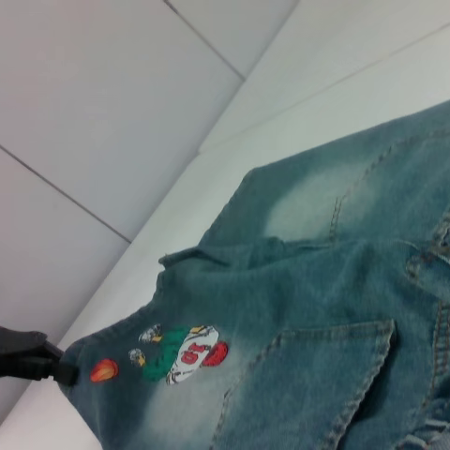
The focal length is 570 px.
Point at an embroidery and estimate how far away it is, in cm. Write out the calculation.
Pixel: (105, 370)
Endpoints: (90, 377), (116, 364)
Apparent span = √((116 - 90)² + (377 - 364)²) = 29 px
Real span ≈ 2.5 cm
Depth = focal length × real span / apparent span = 570 × 2.5 / 29 = 49.1 cm
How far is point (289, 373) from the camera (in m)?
0.357
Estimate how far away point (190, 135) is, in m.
1.023
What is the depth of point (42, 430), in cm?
66.9
